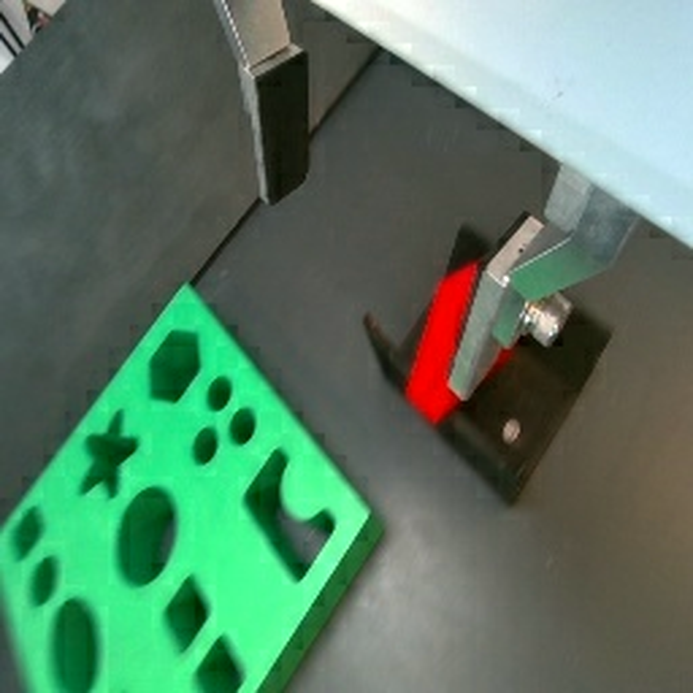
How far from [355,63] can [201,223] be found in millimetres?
213

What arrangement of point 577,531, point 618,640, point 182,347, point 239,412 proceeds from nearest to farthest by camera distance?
point 618,640
point 577,531
point 239,412
point 182,347

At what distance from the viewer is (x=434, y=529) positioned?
300 mm

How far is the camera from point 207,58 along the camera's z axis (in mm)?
415

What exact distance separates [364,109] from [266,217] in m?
0.137

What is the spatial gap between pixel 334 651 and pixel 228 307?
0.251m

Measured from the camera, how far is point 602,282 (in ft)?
1.054

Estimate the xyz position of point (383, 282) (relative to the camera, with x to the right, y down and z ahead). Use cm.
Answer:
(4.0, -4.4, 37.8)

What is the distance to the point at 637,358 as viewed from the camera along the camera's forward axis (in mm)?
297

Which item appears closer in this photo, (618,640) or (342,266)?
(618,640)

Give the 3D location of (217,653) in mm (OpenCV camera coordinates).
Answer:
(-79, 151, 277)

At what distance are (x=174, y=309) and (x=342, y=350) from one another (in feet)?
0.492

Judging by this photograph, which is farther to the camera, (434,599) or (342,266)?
(342,266)

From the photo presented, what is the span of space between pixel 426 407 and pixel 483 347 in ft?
0.461

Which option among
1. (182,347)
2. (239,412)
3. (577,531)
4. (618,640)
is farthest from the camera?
(182,347)

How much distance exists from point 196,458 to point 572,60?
0.309 metres

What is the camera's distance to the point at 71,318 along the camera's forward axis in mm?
405

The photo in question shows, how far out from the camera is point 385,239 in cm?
39.2

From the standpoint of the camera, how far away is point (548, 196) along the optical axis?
1.174ft

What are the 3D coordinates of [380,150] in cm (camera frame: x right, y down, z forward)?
(4.3, -15.2, 43.0)

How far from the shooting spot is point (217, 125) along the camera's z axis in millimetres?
425

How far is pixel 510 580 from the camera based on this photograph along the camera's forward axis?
0.276m

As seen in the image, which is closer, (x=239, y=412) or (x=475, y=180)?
(x=239, y=412)
